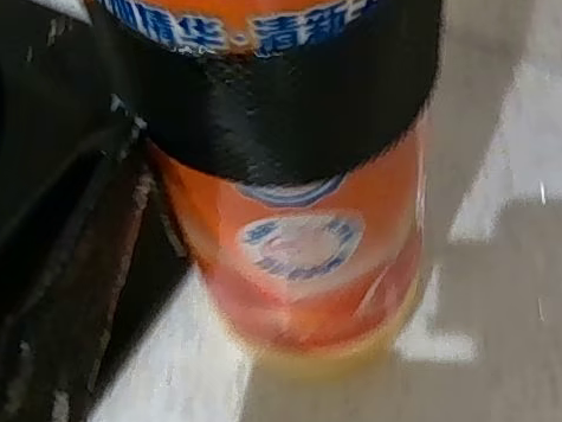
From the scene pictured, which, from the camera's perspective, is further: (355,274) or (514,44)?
(514,44)

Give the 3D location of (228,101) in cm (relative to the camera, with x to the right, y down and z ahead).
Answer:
(-0.6, -1.4, 10.0)

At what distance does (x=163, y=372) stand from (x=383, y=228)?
6.1 cm

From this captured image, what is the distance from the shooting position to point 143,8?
0.092 m

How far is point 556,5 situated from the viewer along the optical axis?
203 millimetres

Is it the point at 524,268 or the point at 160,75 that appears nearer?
the point at 160,75

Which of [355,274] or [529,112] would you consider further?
[529,112]

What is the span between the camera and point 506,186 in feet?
0.579

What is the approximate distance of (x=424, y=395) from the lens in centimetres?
15.6

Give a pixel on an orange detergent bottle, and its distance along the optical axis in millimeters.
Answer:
[269, 49], 92 millimeters

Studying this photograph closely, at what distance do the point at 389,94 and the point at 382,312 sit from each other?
5.6 cm

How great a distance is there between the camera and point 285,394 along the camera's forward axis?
0.158 meters

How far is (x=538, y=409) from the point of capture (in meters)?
0.151

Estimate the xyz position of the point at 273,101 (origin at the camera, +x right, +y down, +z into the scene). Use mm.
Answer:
(-1, -14, 99)

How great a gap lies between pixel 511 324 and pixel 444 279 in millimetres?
17

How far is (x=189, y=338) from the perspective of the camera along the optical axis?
0.541ft

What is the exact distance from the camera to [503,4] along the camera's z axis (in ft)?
0.676

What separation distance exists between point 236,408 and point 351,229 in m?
0.054
